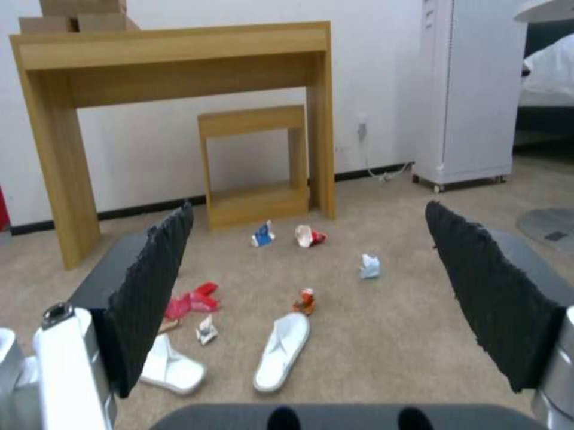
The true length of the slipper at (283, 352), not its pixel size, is 23.4cm.
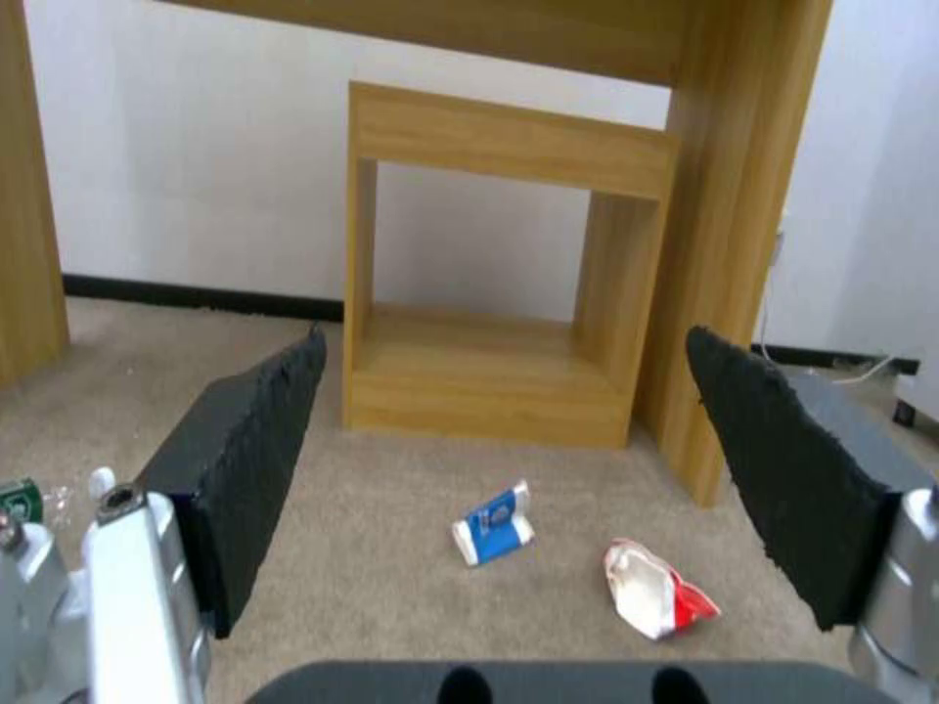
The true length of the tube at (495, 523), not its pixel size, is 11.3cm.
